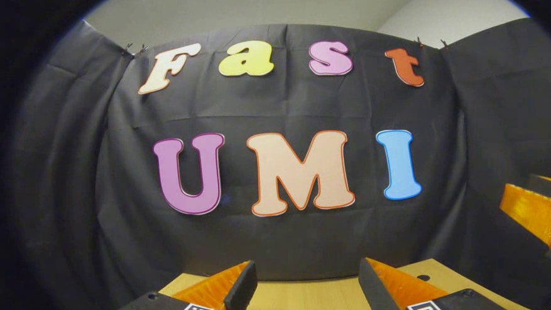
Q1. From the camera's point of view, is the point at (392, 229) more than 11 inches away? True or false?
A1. True.

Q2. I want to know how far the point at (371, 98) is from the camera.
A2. ~24.6 inches.

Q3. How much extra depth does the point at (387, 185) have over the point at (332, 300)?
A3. ~6.5 inches.

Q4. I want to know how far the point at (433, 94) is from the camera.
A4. ~24.2 inches.

